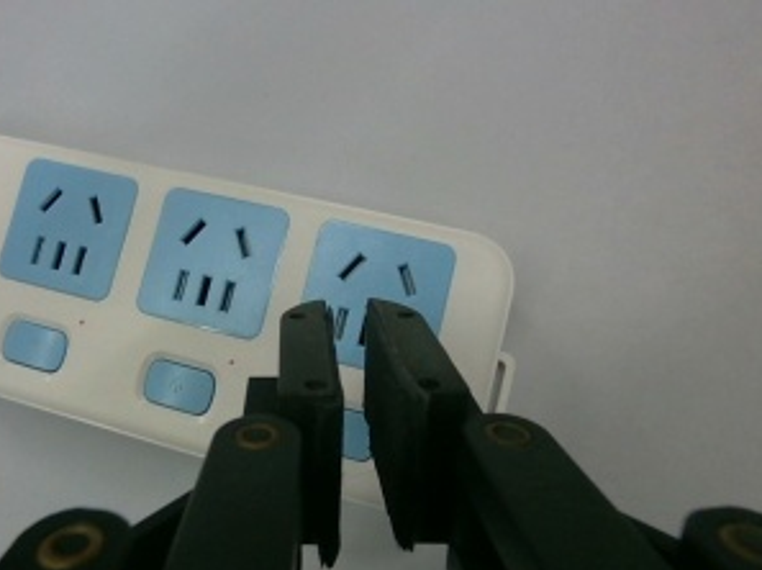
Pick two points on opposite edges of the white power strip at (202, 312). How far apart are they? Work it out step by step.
Real size ≈ 6.9 cm
Edge pixels: (169, 445), (234, 184)
Size in pixels = √((234 - 169)² + (445 - 184)²) = 269 px
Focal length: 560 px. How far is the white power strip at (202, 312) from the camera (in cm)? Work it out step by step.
Distance = focal length × real size / size in pixels = 560 × 6.9 / 269 = 14.4 cm
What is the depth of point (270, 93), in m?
0.181
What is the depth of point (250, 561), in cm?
5.2
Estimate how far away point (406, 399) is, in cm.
7.7
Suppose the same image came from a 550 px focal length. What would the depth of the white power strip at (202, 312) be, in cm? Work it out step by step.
Distance = focal length × real size / size in pixels = 550 × 6.9 / 269 = 14.1 cm
